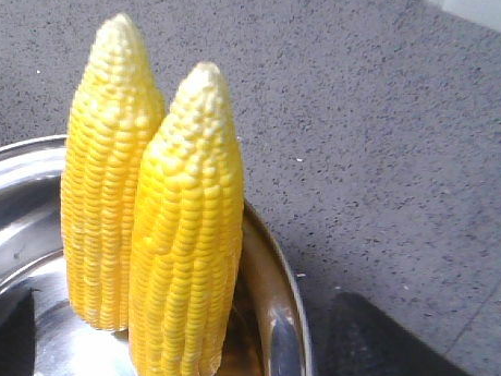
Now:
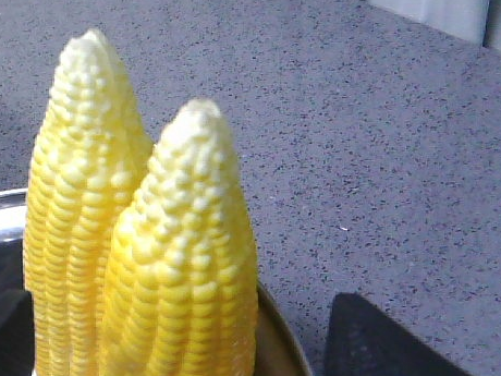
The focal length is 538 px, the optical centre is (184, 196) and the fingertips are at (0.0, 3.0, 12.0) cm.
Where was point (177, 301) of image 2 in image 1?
[194, 199]
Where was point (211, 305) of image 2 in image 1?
[216, 201]
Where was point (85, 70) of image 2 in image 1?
[118, 43]
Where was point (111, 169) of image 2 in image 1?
[136, 114]
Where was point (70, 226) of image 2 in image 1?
[106, 157]
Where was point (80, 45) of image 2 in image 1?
[114, 25]
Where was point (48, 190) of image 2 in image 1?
[89, 131]
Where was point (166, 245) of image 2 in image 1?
[185, 161]
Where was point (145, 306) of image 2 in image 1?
[171, 205]
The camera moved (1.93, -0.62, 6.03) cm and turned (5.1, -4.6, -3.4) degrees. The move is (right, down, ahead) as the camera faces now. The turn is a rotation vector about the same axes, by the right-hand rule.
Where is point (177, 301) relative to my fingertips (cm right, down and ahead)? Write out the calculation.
Match in image 1: (194, 199)
Lens distortion: small
Without the rotation = (194, 199) rotated by (-5.1, 4.6, 3.4) degrees = (236, 249)
Shift in x = 236 - 177 = 59 px
Pixels from centre = 236 - 184 = 52 px
Depth = (focal length · move right - pixels from centre · move ahead) / shift = (538 · 1.93 - 52 · 6.03) / 59 = (1038.34 - 313.56) / 59 = 724.78 / 59 = 12.3 cm
Right of the camera = (x - centre x) · depth / focal length = (177 - 184) · 12.3 / 538 = -0.2 cm
Down from the camera = (y - centre y) · depth / focal length = (301 - 196) · 12.3 / 538 = 2.4 cm
From the fingertips = (right, down, depth) - fingertips = (-0.2, 2.4, 12.3) - (0.0, 3.0, 12.0) = (-0.2, -0.6, 0.3) cm
Between the fingers? yes
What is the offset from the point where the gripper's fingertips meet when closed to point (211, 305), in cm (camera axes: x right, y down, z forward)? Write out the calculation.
Match in image 1: (216, 201)
Lens distortion: small
Without the rotation = (216, 201) rotated by (-5.1, 4.6, 3.4) degrees = (258, 253)
Shift in y = 253 - 305 = -52 px
Pixels from centre = 253 - 196 = 57 px
Depth = (focal length · move down - pixels from centre · move ahead) / shift = (538 · (-0.62) - 57 · 6.03) / (-52) = (-333.56 - 343.71) / (-52) = -677.27 / (-52) = 13.0 cm
Right of the camera = (x - centre x) · depth / focal length = (211 - 184) · 13.0 / 538 = 0.7 cm
Down from the camera = (y - centre y) · depth / focal length = (305 - 196) · 13.0 / 538 = 2.6 cm
From the fingertips = (right, down, depth) - fingertips = (0.7, 2.6, 13.0) - (0.0, 3.0, 12.0) = (0.7, -0.4, 1.0) cm
Between the fingers? maybe
